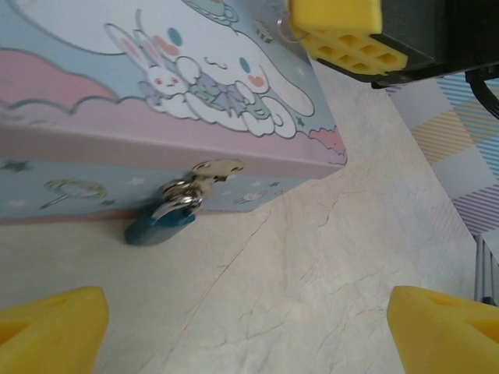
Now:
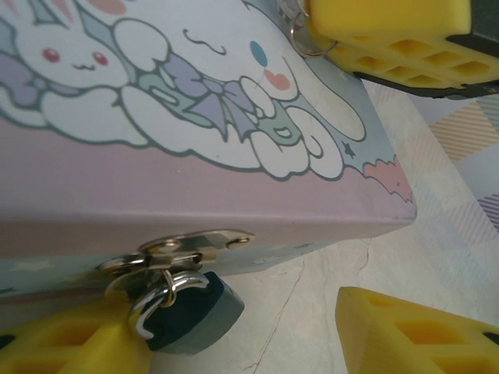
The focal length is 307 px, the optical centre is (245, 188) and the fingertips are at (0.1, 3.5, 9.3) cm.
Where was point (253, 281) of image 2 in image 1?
[230, 216]
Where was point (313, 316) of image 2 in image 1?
[274, 248]
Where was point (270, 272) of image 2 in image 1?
[243, 212]
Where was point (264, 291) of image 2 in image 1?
[237, 222]
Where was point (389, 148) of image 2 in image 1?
[331, 121]
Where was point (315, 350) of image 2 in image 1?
[273, 270]
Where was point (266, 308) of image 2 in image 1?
[237, 233]
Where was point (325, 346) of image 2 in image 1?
[281, 269]
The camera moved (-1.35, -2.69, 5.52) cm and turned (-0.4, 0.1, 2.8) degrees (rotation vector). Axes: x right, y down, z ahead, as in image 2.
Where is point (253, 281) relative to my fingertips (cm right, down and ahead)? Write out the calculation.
In image 1: (230, 216)
Lens distortion: small
With the camera's turn undone = (230, 216) rotated by (0.4, -0.1, -2.8) degrees = (231, 215)
Shift in y = 215 - 281 = -66 px
Pixels from centre = 215 - 188 = 27 px
Depth = (focal length * move down - pixels from centre * move ahead) / shift = (307 * (-2.69) - 27 * 5.52) / (-66) = (-825.83 - 149.04) / (-66) = -974.87 / (-66) = 14.8 cm
Right of the camera = (x - centre x) * depth / focal length = (253 - 245) * 14.8 / 307 = 0.4 cm
Down from the camera = (y - centre y) * depth / focal length = (281 - 188) * 14.8 / 307 = 4.5 cm
Offset = (right, down, depth) - fingertips = (0.4, 4.5, 14.8) - (0.1, 3.5, 9.3) = (0.3, 1.0, 5.5) cm
Would closing now pinch that exact spot? no
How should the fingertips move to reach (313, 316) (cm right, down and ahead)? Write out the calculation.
In image 1: (274, 248)
Lens distortion: small
With the camera's turn undone = (274, 248) rotated by (0.4, -0.1, -2.8) degrees = (276, 244)
Shift in y = 244 - 316 = -72 px
Pixels from centre = 244 - 188 = 56 px
Depth = (focal length * move down - pixels from centre * move ahead) / shift = (307 * (-2.69) - 56 * 5.52) / (-72) = (-825.83 - 309.12) / (-72) = -1134.95 / (-72) = 15.8 cm
Right of the camera = (x - centre x) * depth / focal length = (313 - 245) * 15.8 / 307 = 3.5 cm
Down from the camera = (y - centre y) * depth / focal length = (316 - 188) * 15.8 / 307 = 6.6 cm
Offset = (right, down, depth) - fingertips = (3.5, 6.6, 15.8) - (0.1, 3.5, 9.3) = (3.4, 3.1, 6.5) cm
Would closing now pinch that exact spot? no
